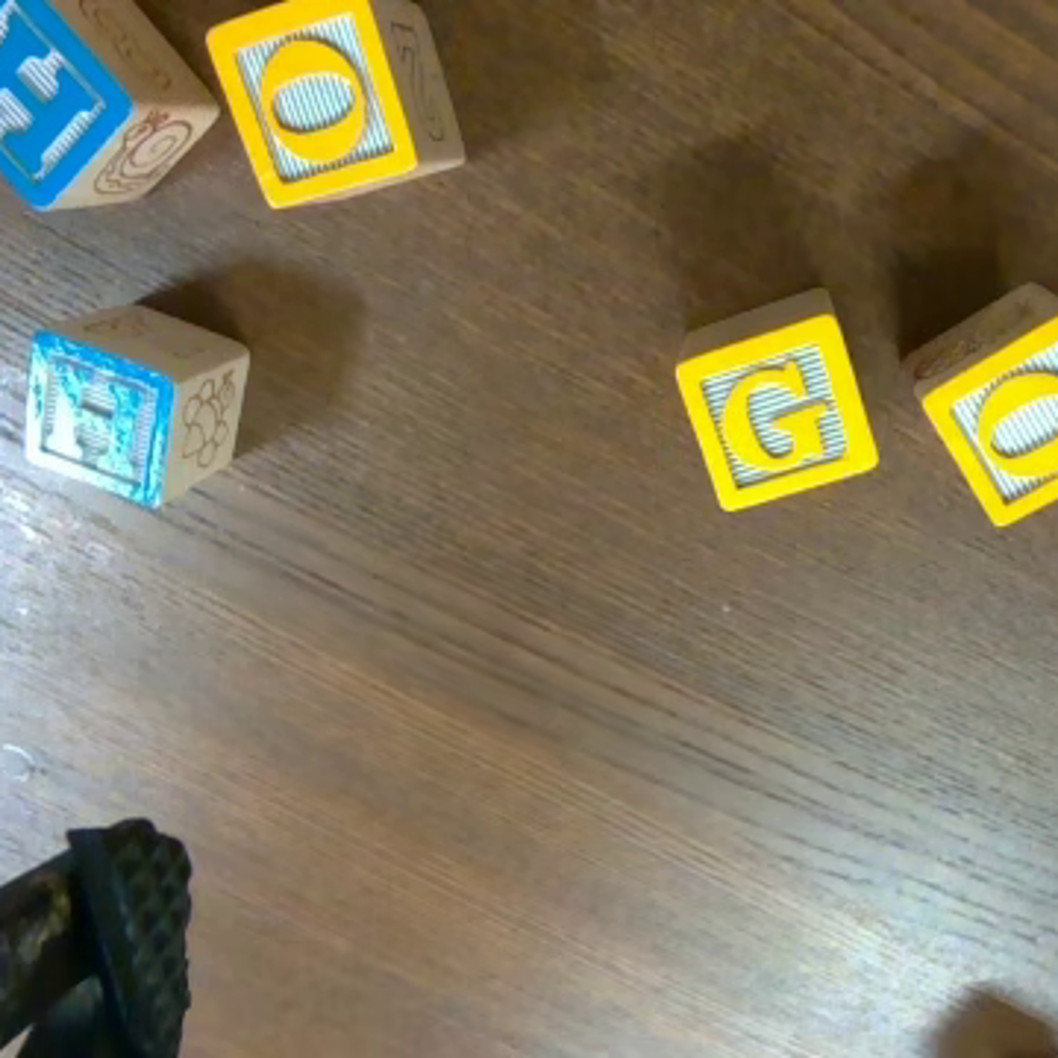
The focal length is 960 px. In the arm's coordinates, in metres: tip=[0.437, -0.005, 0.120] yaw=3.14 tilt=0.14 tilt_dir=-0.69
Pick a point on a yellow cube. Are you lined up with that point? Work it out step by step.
Yellow cube: at (1018, 386)
Spot straight below the gripper: (717, 480)
Gap right in the image ≈ 0.054 m
Gap up in the image ≈ 0.030 m
Image right, in the arm's axes = (cos(yaw), sin(yaw)) = (cos(3.14), sin(3.14)) = (-1.000, 0.002)
Image up, in the arm's axes = (-sin(yaw), cos(yaw)) = (-0.002, -1.000)
Move = gap right × image right + gap up × image up = 0.054 × (-1.000, 0.002) + 0.030 × (-0.002, -1.000) = (-0.054, -0.030) m
New position = tip + move = (0.437, -0.005) + (-0.054, -0.030) = (0.383, -0.035) m
Distance to move = √((-0.054)² + (-0.030)²) = 0.062 m
Lined up (within 0.02 m)? 0.062 ≥ 0.02, so no
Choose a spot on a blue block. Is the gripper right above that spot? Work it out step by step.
Blue block: at (19, 83)
Spot straight below the gripper: (717, 480)
Gap right in the image ≈ -0.124 m
Gap up in the image ≈ 0.079 m
Image right, in the arm's axes = (cos(yaw), sin(yaw)) = (cos(3.14), sin(3.14)) = (-1.000, 0.002)
Image up, in the arm's axes = (-sin(yaw), cos(yaw)) = (-0.002, -1.000)
Move = gap right × image right + gap up × image up = -0.124 × (-1.000, 0.002) + 0.079 × (-0.002, -1.000) = (0.124, -0.079) m
New position = tip + move = (0.437, -0.005) + (0.124, -0.079) = (0.561, -0.084) m
Distance to move = √(0.124² + (-0.079)²) = 0.147 m
Lined up (within 0.02 m)? 0.147 ≥ 0.02, so no
